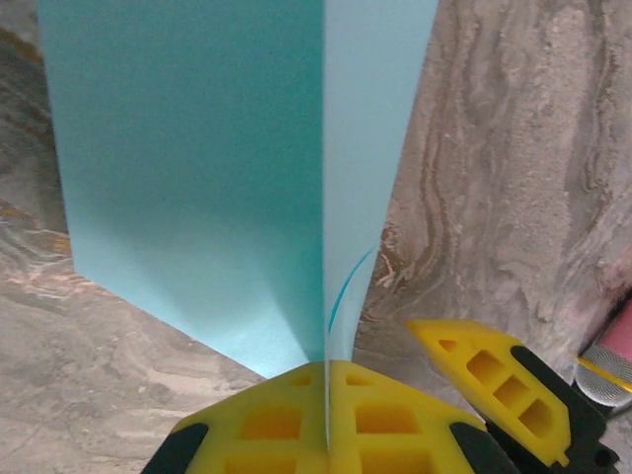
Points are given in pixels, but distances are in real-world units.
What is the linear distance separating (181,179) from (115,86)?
0.025 meters

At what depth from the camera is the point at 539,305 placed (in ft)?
0.896

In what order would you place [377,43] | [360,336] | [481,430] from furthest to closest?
[360,336] > [377,43] > [481,430]

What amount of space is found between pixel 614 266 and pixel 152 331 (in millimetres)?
358

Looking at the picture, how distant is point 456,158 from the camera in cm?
15.5

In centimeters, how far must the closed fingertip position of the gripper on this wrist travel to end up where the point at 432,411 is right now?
3.3

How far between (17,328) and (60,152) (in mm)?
48

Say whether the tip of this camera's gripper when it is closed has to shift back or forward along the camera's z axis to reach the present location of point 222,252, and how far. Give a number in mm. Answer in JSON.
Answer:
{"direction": "forward", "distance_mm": 21}

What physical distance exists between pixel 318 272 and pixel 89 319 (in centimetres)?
6.8

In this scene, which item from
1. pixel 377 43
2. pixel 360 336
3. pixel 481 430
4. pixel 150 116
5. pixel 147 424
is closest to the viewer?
pixel 481 430

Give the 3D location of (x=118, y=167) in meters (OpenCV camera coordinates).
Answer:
(-0.047, -0.016, 0.090)

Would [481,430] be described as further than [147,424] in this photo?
No

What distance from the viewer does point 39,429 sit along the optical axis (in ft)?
0.371

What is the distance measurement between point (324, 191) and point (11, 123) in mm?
76

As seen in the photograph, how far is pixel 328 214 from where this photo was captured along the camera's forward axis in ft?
0.402

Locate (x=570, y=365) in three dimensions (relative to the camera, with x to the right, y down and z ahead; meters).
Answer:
(0.254, 0.131, 0.391)

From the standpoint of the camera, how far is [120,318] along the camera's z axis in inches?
4.36

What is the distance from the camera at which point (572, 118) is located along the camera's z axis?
186 mm

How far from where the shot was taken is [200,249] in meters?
0.110

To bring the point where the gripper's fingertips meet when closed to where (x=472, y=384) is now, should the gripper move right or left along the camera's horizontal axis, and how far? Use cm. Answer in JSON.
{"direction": "right", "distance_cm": 5.4}

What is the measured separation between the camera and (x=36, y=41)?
0.245ft

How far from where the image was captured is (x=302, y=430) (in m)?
0.061

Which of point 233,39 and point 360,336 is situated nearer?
point 233,39

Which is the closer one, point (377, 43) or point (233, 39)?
point (233, 39)

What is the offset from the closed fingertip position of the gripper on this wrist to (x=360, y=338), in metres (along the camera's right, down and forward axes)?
(0.017, 0.011, 0.084)

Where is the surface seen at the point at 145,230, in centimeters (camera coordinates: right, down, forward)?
(-4.5, -0.2, 10.0)
